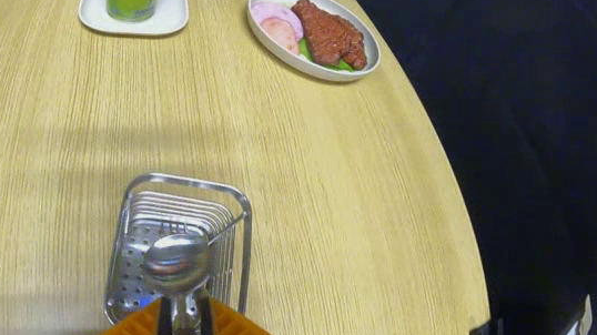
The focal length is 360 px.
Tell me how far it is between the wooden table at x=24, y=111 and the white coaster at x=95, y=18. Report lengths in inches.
Approximately 7.1 in.

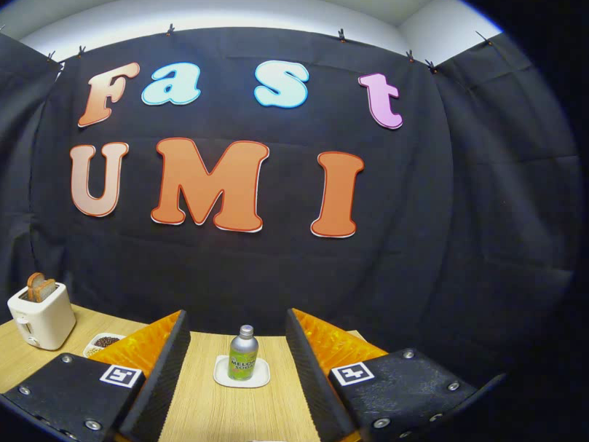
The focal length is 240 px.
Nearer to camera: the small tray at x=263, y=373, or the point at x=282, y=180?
The small tray at x=263, y=373.

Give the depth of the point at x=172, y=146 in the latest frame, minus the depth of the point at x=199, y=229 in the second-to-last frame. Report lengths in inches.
15.1 in.

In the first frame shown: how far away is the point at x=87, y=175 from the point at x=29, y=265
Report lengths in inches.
Approximately 4.1 in.

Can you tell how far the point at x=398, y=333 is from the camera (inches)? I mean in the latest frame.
Approximately 32.6 in.

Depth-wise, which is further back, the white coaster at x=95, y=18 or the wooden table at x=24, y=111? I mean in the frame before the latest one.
The white coaster.

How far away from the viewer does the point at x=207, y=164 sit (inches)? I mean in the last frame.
Approximately 27.6 in.

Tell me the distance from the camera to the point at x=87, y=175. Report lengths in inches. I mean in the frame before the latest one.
Approximately 10.8 in.

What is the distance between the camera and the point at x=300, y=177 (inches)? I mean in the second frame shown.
Approximately 29.5 in.

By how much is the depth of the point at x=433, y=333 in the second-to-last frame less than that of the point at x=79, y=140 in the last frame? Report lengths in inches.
10.2 in.

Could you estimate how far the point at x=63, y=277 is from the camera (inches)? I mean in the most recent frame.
Approximately 26.7 in.

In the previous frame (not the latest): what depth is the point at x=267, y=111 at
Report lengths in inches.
Approximately 15.5 in.

